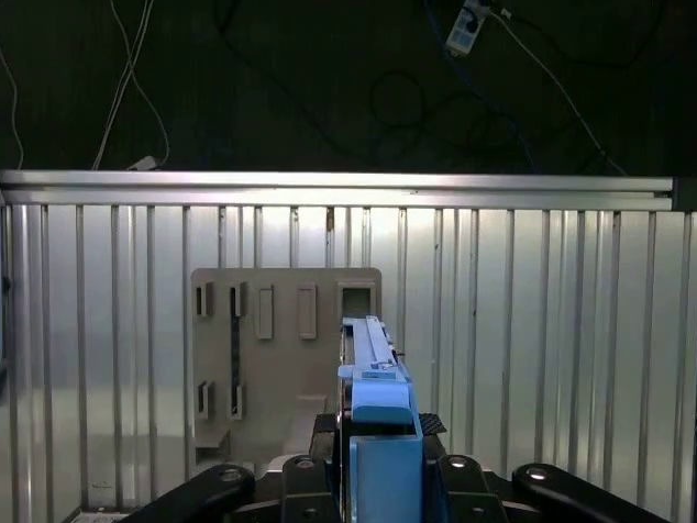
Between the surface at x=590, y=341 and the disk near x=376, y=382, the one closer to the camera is the disk near x=376, y=382.
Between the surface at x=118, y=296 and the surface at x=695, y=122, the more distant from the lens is the surface at x=695, y=122.
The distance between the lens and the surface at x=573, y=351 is 0.488 m.
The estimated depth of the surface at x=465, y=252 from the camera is 0.486 m.
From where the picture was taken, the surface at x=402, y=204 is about 0.484 m away.
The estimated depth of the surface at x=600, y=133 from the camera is 1.311 m.
